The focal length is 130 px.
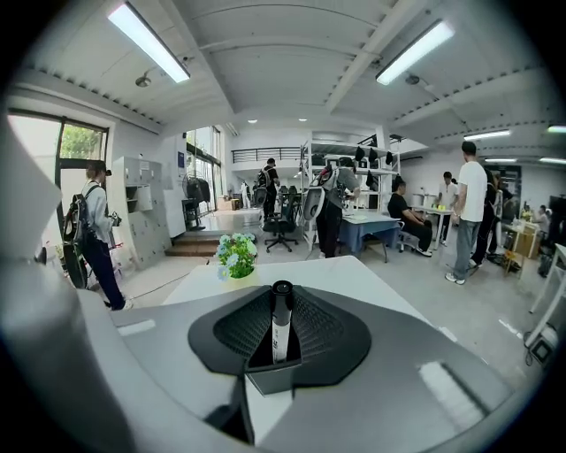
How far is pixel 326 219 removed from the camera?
5.312 ft

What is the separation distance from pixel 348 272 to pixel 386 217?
5.849 feet

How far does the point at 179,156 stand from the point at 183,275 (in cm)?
342.8

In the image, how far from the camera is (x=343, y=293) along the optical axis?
347 millimetres

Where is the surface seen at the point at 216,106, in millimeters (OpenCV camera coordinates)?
(-1345, -2313, 2004)

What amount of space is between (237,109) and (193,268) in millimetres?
3056

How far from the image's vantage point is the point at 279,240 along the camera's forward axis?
2.52 metres

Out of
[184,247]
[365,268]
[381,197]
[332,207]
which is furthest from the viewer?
[381,197]

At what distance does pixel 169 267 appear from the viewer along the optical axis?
177.6cm

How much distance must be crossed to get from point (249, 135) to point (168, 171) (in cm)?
369.3

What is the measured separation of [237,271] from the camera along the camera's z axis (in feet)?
1.07

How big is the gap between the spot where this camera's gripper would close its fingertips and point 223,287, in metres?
0.39

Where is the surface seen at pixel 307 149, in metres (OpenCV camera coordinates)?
(0.450, -1.354, 2.310)

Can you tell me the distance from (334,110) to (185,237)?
4283 mm

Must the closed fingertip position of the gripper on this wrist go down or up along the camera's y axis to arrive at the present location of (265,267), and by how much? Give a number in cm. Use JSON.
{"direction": "down", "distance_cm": 12.9}

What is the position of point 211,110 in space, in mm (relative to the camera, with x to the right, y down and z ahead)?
(-1472, -2301, 2065)

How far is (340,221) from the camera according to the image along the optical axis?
61.91 inches

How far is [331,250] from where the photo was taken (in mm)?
1652

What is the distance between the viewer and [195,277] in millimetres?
440

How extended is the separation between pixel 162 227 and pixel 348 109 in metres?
4.62

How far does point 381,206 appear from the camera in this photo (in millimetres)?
2738

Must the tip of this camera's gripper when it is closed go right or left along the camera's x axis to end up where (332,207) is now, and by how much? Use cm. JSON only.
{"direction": "right", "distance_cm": 60.0}

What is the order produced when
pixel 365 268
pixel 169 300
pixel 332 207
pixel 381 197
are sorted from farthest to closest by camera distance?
1. pixel 381 197
2. pixel 332 207
3. pixel 365 268
4. pixel 169 300

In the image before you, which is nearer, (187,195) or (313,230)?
(313,230)

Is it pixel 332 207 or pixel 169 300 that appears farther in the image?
pixel 332 207

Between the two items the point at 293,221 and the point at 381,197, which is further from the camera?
the point at 381,197

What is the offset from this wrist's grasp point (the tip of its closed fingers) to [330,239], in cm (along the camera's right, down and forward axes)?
(59.9, 16.7, 151.6)
